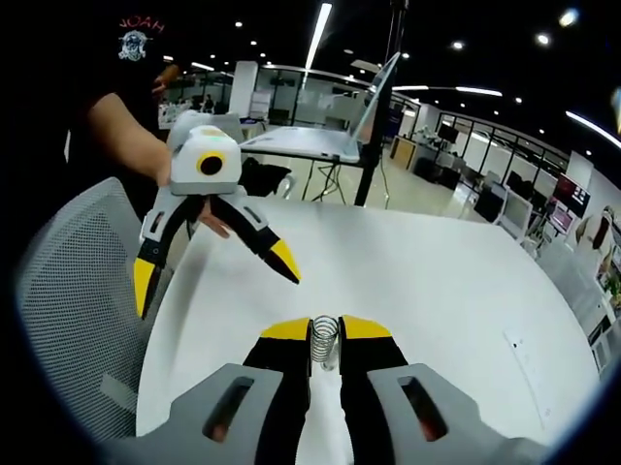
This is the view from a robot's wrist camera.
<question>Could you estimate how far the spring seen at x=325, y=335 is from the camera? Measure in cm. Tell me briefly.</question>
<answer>The camera is 11.4 cm from the spring seen at x=325, y=335.</answer>
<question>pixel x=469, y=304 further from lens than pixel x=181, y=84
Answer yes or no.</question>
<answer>no</answer>
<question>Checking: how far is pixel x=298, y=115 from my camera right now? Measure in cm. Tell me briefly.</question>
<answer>Maybe 503.1 cm.</answer>
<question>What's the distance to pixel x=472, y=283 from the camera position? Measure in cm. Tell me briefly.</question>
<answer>Somewhere near 35.8 cm.</answer>
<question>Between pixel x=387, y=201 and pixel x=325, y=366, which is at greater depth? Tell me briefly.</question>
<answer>My answer is pixel x=387, y=201.</answer>
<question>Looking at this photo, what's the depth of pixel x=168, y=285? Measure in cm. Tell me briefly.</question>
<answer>Pixel x=168, y=285 sits about 23.7 cm away.</answer>
